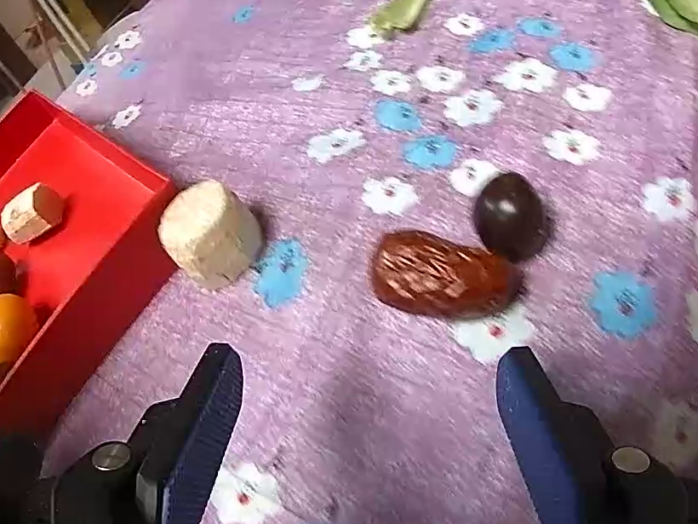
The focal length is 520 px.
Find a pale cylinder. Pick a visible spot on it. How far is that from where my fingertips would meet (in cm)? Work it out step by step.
Where the fingertips would meet: at (371, 362), depth ≈ 12.9 cm
Pale cylinder: at (211, 233), depth ≈ 18.8 cm
Ahead = object depth - fingertip depth = 18.8 - 12.9 = 5.9 cm
Right of the fingertips ≈ -5.9 cm
Down from the fingertips ≈ -3.1 cm
Total distance = √(ahead² + right² + down²) = √(5.9² + (-5.9)² + (-3.1)²) = 8.9 cm
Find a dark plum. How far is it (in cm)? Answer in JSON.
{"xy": [509, 215], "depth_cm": 15.5}
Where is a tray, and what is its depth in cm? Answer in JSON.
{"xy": [94, 210], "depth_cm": 26.5}
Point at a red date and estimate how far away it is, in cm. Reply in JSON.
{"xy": [443, 274], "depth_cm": 14.8}
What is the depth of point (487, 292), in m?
0.144
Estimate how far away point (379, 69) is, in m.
0.252
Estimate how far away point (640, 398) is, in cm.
12.5
